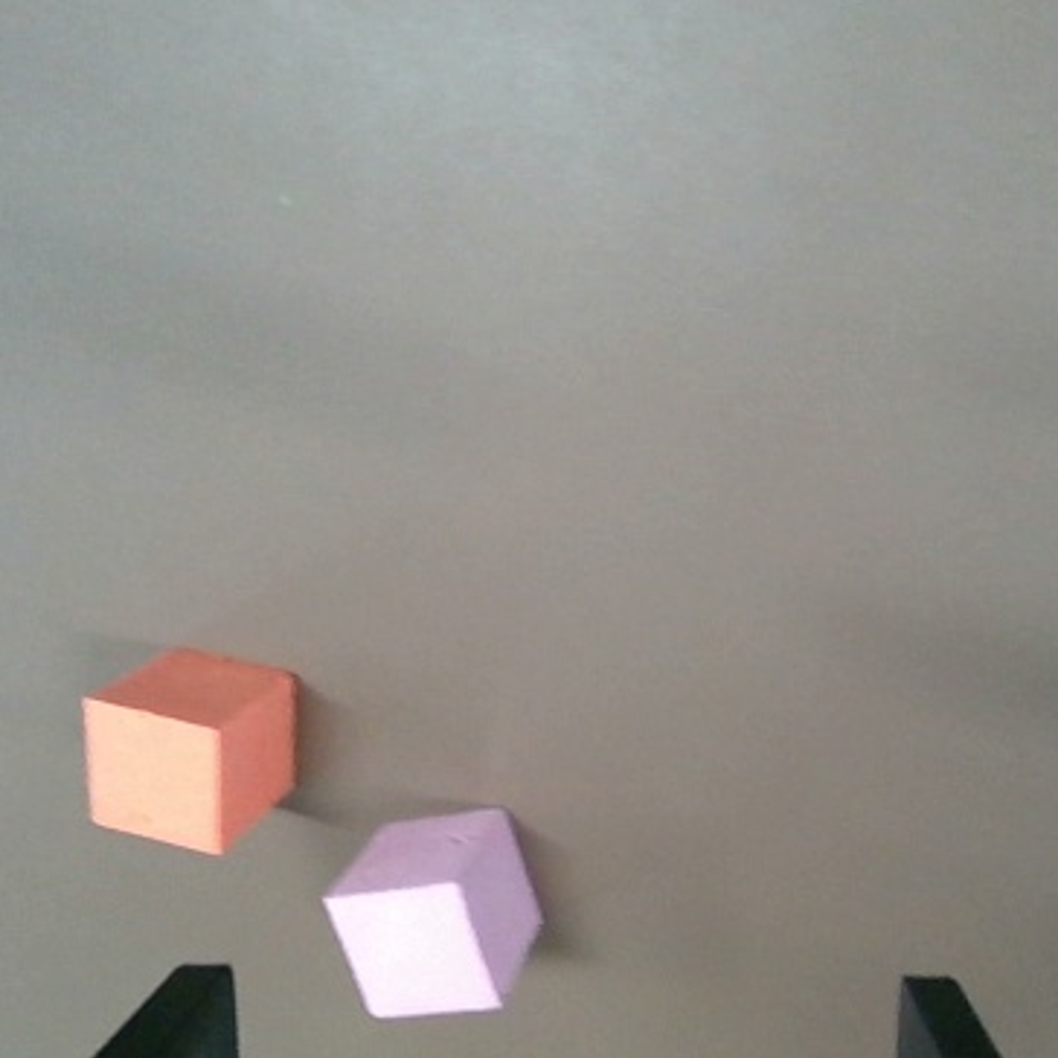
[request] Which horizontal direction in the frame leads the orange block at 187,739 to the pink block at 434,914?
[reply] Right.
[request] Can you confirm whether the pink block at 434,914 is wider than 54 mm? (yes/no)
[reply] Yes.
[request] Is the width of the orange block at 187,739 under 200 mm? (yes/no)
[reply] Yes.
